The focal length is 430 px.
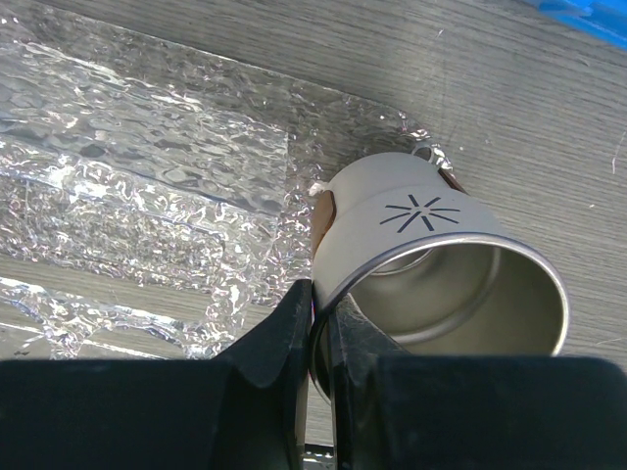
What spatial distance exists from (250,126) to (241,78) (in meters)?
0.020

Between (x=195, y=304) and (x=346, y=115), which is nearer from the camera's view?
(x=346, y=115)

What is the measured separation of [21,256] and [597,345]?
1.094 ft

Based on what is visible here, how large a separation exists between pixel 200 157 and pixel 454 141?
11.5 centimetres

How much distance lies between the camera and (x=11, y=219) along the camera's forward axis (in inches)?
7.97

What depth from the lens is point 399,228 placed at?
11.3 centimetres

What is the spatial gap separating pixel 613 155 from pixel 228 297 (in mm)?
205

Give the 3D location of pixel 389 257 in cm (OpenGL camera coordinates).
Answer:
(1.9, -0.6, -10.6)

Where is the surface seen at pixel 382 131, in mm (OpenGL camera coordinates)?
(31, 46, -188)

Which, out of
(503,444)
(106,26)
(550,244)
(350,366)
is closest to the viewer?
(503,444)

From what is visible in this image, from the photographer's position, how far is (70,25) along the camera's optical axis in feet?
0.540

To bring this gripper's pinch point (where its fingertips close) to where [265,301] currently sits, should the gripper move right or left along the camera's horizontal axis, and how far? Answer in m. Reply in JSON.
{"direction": "left", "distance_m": 0.027}

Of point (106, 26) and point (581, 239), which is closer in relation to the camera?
point (106, 26)

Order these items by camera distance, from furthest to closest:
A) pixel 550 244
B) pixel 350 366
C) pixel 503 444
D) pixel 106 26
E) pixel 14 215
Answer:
1. pixel 550 244
2. pixel 14 215
3. pixel 106 26
4. pixel 350 366
5. pixel 503 444

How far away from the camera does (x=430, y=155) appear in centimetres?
19.4

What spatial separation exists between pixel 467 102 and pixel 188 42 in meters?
0.119

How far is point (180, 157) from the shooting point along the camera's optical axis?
0.621 feet

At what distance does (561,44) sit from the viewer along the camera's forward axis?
0.173 meters

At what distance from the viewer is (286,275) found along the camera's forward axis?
0.226 metres

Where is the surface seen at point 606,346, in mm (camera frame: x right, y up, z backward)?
(187, -71, -261)

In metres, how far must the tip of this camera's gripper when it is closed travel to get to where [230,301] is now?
0.096

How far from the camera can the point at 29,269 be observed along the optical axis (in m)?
0.217

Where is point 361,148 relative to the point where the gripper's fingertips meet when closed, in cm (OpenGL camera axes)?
(2.0, 5.9, -4.3)

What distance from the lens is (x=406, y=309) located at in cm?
17.4

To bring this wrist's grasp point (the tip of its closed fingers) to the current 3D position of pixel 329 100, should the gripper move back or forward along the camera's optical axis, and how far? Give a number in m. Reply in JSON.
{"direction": "forward", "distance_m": 0.032}

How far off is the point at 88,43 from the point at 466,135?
0.162 m

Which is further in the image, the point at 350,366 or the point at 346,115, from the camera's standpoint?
the point at 346,115
